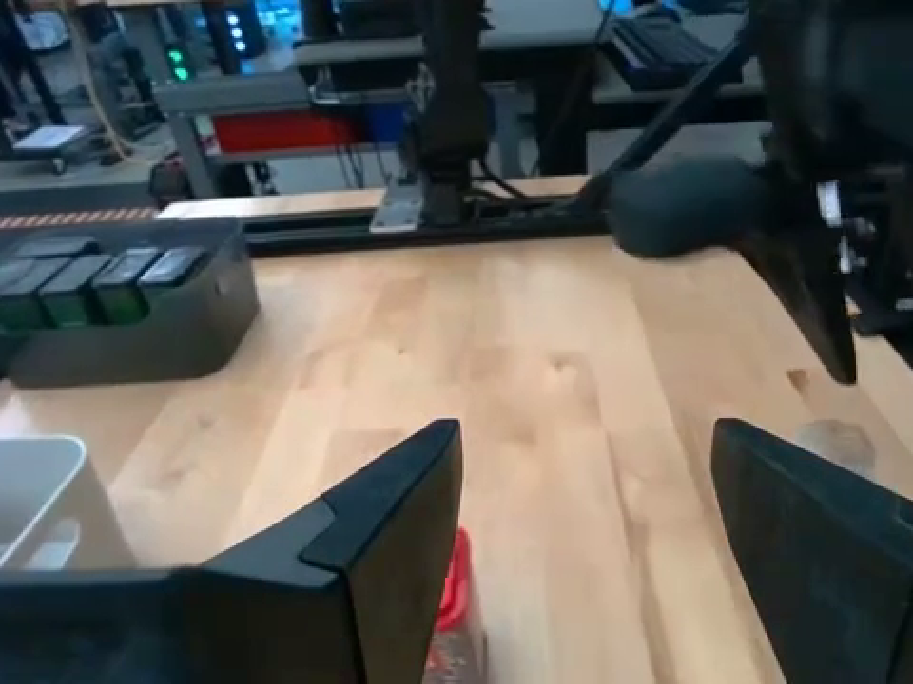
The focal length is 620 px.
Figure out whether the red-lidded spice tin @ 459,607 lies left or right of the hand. Easy: left.
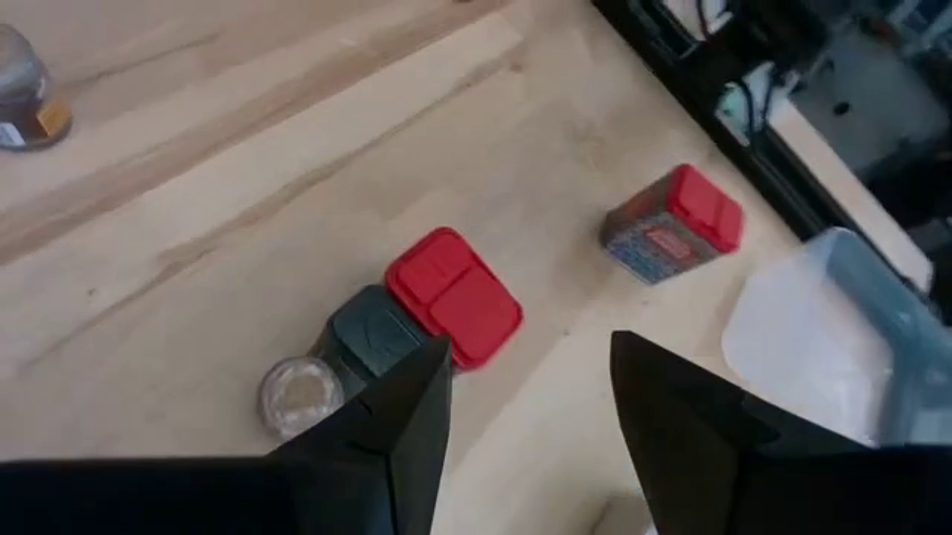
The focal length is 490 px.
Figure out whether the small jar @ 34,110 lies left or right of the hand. Easy: left.
